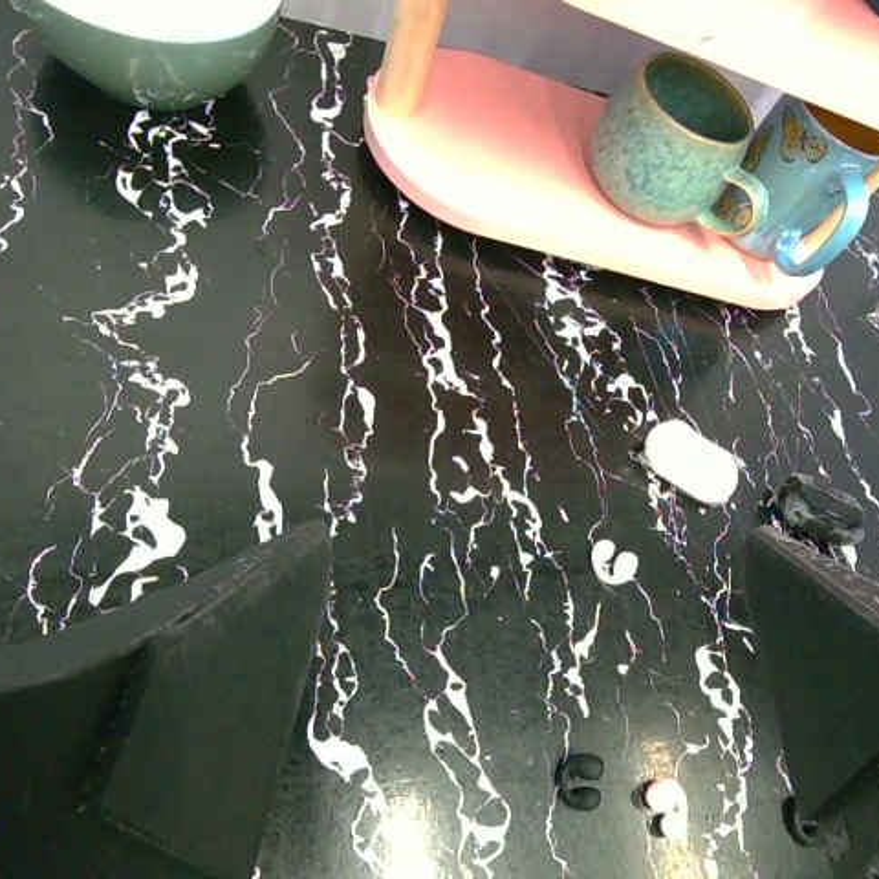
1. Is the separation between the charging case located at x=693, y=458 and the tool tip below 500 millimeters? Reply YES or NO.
YES
